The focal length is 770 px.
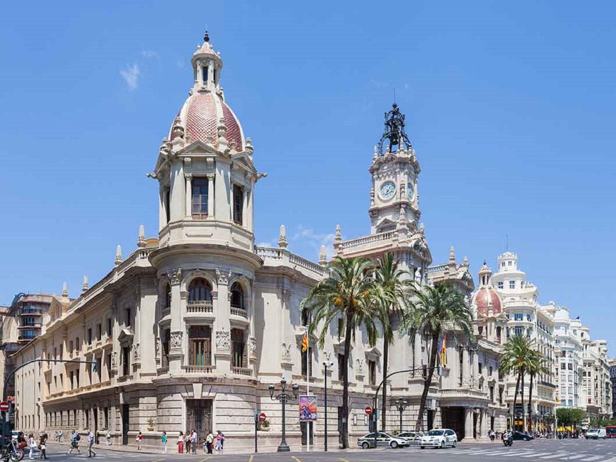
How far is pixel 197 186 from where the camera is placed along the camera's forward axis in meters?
58.3

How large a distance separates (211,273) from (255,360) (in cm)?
798

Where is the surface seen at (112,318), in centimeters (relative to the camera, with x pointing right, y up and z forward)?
(-1734, -777, 6806)

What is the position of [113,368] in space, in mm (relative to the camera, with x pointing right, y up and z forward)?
(-16635, -11798, 65688)

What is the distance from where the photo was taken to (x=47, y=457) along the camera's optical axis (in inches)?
2041

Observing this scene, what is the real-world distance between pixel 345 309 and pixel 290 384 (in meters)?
7.91

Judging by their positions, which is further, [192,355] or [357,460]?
[192,355]

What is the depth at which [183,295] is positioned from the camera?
55.7 m

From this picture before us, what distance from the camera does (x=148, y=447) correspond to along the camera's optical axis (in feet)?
186

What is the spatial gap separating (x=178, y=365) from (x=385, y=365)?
17767mm

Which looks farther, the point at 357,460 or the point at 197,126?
the point at 197,126

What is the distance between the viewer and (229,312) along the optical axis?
56125mm

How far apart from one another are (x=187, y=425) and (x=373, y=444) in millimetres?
19315

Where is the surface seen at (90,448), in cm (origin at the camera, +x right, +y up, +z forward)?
(-1438, -1434, 5069)

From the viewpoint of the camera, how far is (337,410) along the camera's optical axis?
70062 millimetres

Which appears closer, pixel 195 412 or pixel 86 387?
pixel 195 412

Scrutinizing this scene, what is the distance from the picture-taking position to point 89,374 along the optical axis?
74.9m

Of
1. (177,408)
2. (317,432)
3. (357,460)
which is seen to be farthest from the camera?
(317,432)

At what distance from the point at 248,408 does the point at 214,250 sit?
472 inches

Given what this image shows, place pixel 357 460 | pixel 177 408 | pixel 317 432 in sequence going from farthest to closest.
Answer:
pixel 317 432 → pixel 177 408 → pixel 357 460

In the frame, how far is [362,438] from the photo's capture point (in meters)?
67.2

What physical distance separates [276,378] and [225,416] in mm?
7575

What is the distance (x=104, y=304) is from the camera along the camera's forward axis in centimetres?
7138
